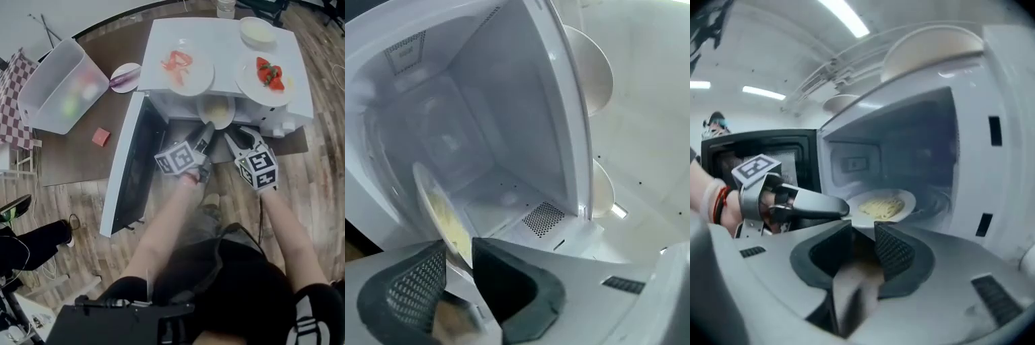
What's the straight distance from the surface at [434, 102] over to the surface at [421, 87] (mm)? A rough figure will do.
Estimated: 44 millimeters.
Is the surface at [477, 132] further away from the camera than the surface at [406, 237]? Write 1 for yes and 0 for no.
1
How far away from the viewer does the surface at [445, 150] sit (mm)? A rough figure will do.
Looks like 327 millimeters.
